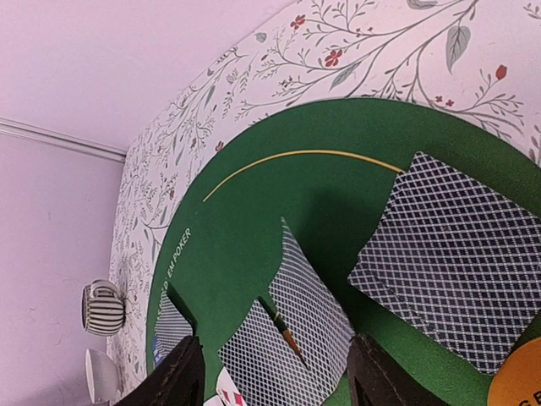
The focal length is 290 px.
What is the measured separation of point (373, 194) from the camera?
0.473 feet

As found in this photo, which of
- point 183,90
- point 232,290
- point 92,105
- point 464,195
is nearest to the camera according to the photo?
point 464,195

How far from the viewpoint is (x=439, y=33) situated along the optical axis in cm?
12.5

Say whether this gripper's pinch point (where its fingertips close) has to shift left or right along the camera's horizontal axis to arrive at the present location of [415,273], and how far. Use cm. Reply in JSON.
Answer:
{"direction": "right", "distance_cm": 6.2}

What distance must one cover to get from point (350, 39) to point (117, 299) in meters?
0.525

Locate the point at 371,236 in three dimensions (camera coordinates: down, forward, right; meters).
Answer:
(0.018, 0.140, 0.050)

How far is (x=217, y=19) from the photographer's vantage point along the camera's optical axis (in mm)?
271

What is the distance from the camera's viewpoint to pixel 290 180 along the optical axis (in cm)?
19.4

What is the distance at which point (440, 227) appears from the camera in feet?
0.366

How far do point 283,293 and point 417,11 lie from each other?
0.199 metres

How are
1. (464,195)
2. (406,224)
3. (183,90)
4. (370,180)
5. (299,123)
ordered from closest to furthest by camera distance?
(464,195) < (406,224) < (370,180) < (299,123) < (183,90)

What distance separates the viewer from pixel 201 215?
0.280 meters

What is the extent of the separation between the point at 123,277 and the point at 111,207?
0.903 feet

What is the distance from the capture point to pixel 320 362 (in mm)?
142

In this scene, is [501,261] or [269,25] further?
[269,25]

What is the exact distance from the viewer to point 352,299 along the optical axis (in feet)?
0.459

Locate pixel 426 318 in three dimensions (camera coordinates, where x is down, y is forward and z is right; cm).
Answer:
(4.9, 10.3, 6.5)

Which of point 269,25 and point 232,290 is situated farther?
point 269,25

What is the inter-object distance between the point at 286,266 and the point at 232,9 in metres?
0.262

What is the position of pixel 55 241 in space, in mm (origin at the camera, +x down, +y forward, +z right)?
(102, 584, -549)

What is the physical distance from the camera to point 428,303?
0.104 meters

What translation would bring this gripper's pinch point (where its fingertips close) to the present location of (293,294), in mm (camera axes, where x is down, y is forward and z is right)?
(4, 73, 12)

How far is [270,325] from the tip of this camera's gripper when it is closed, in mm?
88

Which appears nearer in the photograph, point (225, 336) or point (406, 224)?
point (406, 224)

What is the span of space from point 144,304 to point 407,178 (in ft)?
1.312

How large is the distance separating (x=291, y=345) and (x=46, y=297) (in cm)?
71.8

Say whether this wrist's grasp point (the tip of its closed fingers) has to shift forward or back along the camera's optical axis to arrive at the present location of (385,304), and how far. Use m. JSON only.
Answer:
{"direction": "forward", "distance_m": 0.024}
